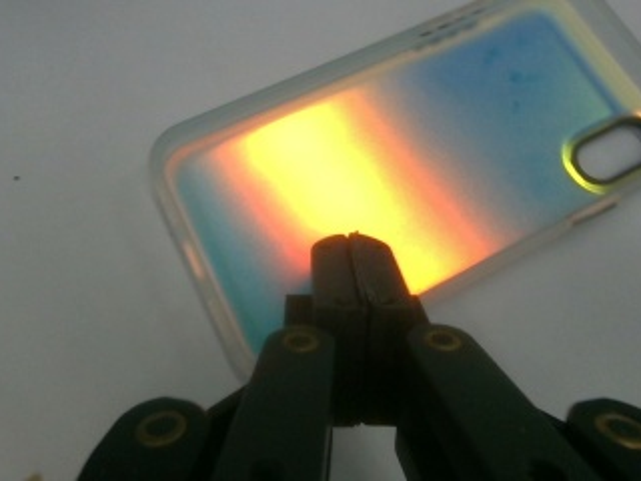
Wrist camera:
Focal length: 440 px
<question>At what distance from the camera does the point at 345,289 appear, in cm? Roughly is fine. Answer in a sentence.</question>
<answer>In camera coordinates, the point at 345,289 has a depth of 8cm.</answer>
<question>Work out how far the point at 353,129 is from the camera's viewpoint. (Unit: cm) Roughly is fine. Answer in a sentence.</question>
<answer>In this image, the depth of the point at 353,129 is roughly 13cm.</answer>
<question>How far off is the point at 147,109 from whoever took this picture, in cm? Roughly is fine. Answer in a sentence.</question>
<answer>The z-distance from the camera to the point at 147,109 is 13cm.</answer>
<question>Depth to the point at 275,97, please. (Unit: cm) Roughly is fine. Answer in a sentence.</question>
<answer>Relative to the camera, the point at 275,97 sits at a depth of 13cm.</answer>
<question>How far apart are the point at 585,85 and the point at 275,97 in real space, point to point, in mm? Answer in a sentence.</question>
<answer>The real-world distance between the point at 585,85 and the point at 275,97 is approximately 99mm.</answer>
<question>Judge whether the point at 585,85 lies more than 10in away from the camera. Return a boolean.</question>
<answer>false</answer>
